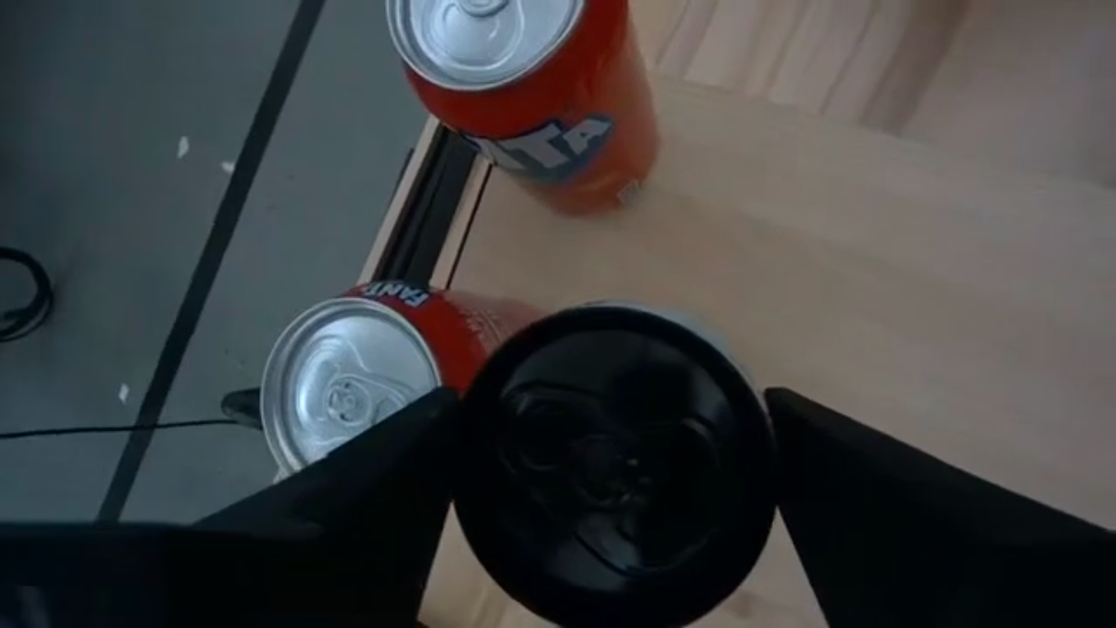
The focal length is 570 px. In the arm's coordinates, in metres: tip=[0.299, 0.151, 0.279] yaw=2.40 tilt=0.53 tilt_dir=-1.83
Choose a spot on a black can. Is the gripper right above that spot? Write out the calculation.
Black can: at (618, 478)
Where the gripper would land: (613, 417)
Offset right in the image ~ 0.004 m
Offset up in the image ~ -0.009 m
Image right, in the arm's axes = (cos(yaw), sin(yaw)) = (cos(2.40), sin(2.40)) = (-0.737, 0.675)
Image up, in the arm's axes = (-sin(yaw), cos(yaw)) = (-0.675, -0.737)
Move = offset right * image right + offset up * image up = 0.004 * (-0.737, 0.675) + (-0.009) * (-0.675, -0.737) = (0.003, 0.009) m
New position = tip + move = (0.299, 0.151) + (0.003, 0.009) = (0.302, 0.160) m
Distance to move = sqrt(0.003**2 + 0.009**2) = 0.009 m
Lined up (within 0.02 m)? 0.009 < 0.02, so yes
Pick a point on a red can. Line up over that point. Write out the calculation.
Red can: at (525, 67)
Where the gripper would land: (613, 417)
Offset right in the image ~ -0.023 m
Offset up in the image ~ 0.082 m
Image right, in the arm's axes = (cos(yaw), sin(yaw)) = (cos(2.40), sin(2.40)) = (-0.737, 0.675)
Image up, in the arm's axes = (-sin(yaw), cos(yaw)) = (-0.675, -0.737)
Move = offset right * image right + offset up * image up = -0.023 * (-0.737, 0.675) + 0.082 * (-0.675, -0.737) = (-0.038, -0.076) m
New position = tip + move = (0.299, 0.151) + (-0.038, -0.076) = (0.261, 0.075) m
Distance to move = sqrt((-0.038)**2 + (-0.076)**2) = 0.085 m
Lined up before the move (within 0.02 m)? 0.085 >= 0.02, so no
